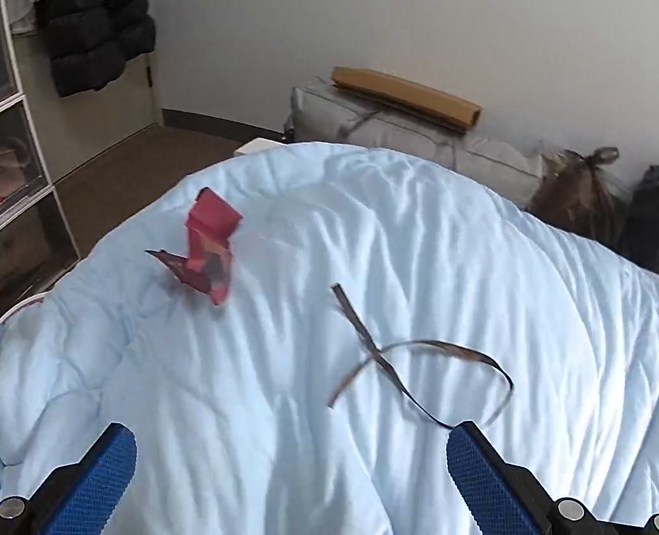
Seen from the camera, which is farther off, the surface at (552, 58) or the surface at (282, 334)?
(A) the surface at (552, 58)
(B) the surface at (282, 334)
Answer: (A) the surface at (552, 58)
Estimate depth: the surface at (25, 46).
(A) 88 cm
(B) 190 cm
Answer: (A) 88 cm
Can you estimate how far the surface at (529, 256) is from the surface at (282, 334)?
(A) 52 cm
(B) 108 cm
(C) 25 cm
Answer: (C) 25 cm
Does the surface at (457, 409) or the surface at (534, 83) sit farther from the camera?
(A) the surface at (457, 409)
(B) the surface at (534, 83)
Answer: (B) the surface at (534, 83)
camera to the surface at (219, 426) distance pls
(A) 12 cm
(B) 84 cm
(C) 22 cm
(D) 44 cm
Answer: (C) 22 cm
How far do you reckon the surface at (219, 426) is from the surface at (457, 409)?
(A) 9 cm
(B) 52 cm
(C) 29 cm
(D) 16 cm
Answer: (D) 16 cm
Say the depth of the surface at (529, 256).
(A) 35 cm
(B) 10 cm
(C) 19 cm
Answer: (A) 35 cm
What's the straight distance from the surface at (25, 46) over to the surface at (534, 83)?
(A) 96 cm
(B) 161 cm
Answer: (B) 161 cm
